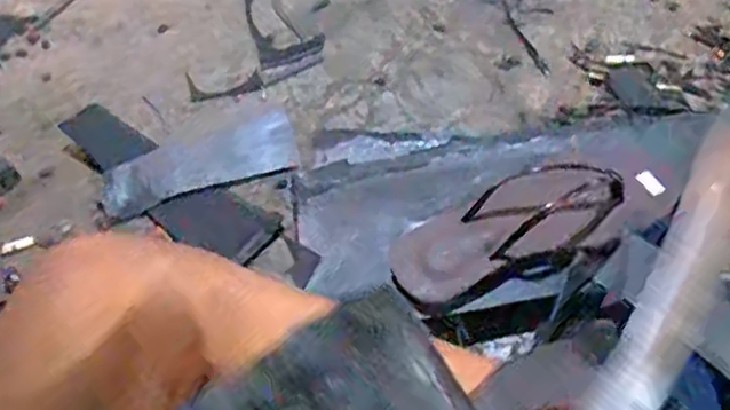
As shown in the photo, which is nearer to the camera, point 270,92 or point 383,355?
point 383,355

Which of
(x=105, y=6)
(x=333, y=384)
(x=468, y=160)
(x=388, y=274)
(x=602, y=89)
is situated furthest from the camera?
(x=105, y=6)

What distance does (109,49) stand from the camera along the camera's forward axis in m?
0.85

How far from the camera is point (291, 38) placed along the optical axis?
83.4 cm

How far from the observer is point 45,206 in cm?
75.6

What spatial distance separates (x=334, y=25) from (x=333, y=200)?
0.25m

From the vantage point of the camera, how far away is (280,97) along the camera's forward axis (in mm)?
788

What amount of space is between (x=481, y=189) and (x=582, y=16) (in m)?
0.30

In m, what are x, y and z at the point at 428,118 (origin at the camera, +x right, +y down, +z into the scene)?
(0.063, -0.086, 0.737)

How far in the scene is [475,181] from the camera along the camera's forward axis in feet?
2.15

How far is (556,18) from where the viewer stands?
82.3cm

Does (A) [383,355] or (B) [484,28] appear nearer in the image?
(A) [383,355]

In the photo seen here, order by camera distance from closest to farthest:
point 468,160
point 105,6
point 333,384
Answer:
1. point 333,384
2. point 468,160
3. point 105,6

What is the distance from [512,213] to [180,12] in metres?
0.48

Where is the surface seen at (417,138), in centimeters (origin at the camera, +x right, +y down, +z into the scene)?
(5.1, -6.5, 72.3)

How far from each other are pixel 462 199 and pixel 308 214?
143 mm

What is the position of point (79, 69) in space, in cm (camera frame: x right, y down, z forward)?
(-32.5, -15.4, 84.1)

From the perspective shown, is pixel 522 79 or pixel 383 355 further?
pixel 522 79

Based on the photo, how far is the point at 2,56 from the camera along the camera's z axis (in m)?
0.85

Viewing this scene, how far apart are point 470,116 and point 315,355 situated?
468 mm

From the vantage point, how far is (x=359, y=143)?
2.417 feet

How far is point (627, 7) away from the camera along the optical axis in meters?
0.83

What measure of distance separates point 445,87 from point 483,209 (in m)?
0.18
